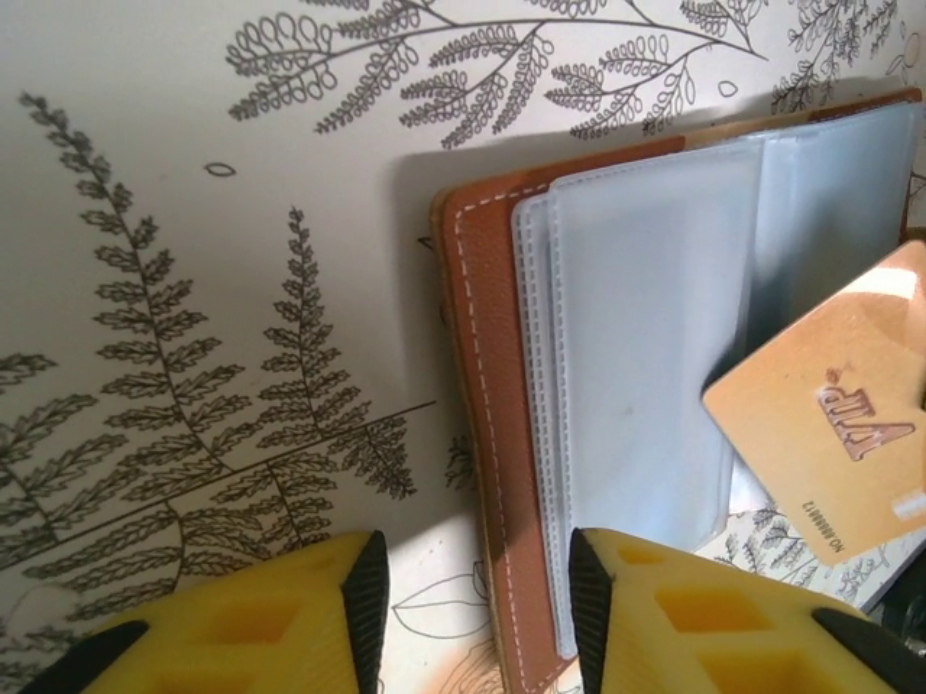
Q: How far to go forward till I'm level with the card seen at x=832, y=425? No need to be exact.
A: Approximately 4 centimeters.
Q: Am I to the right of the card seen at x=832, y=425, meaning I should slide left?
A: no
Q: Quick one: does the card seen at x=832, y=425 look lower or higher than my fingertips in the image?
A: Higher.
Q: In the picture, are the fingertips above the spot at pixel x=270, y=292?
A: No.
